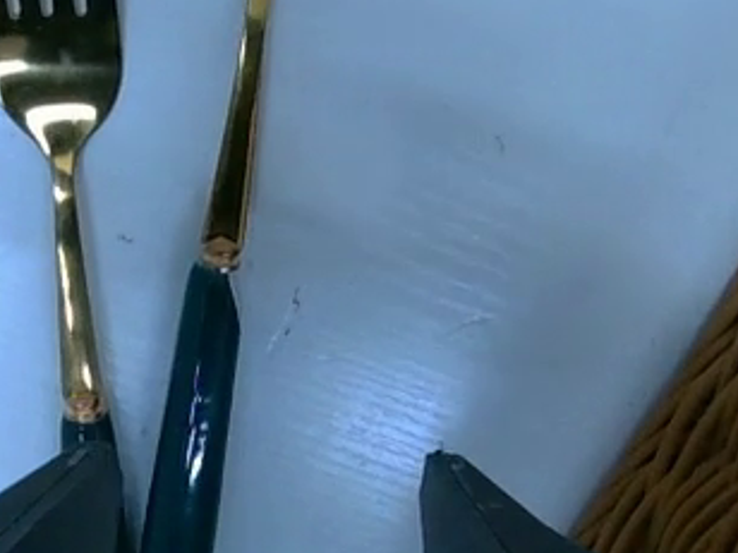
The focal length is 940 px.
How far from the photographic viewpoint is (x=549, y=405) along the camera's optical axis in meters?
0.21

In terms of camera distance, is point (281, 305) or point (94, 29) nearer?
point (94, 29)

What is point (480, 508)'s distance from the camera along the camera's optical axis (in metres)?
0.11

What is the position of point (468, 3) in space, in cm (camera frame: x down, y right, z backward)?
(-4.8, 1.7, -17.3)

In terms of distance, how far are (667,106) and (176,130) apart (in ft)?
0.30

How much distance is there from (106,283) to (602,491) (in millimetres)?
119

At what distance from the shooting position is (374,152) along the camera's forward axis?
17.9 cm

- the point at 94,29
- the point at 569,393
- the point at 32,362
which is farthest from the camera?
the point at 569,393

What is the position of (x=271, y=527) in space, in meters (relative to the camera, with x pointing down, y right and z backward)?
(0.056, -0.022, -0.204)

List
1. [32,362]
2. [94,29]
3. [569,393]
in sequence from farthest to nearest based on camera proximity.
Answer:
[569,393]
[32,362]
[94,29]

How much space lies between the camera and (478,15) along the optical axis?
17.4 cm

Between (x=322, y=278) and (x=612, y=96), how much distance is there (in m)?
0.06

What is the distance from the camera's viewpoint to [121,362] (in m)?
0.18

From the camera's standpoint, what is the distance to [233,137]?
17.2 cm

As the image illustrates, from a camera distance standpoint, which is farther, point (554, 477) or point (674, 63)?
point (554, 477)

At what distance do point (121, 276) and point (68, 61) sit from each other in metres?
0.04

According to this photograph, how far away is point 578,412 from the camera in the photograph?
208 millimetres

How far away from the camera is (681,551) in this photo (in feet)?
0.59

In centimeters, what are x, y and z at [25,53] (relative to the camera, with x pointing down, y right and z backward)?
(-3.8, -5.8, -16.0)

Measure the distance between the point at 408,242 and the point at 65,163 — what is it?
66 millimetres

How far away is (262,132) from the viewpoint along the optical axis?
17.4 centimetres

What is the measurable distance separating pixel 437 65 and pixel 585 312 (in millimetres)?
61

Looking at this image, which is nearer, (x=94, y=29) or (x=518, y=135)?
(x=94, y=29)
